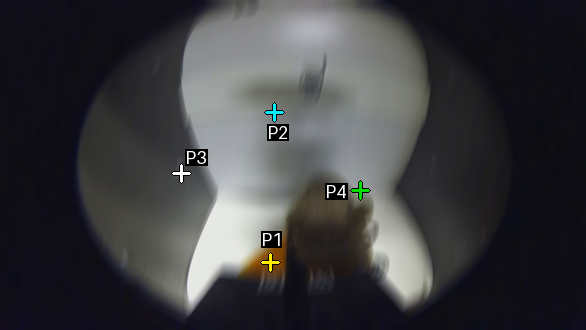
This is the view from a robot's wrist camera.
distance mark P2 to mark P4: 21 cm
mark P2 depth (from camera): 16 cm
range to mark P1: 9 cm
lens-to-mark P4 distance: 25 cm
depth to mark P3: 16 cm
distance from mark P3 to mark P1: 17 cm
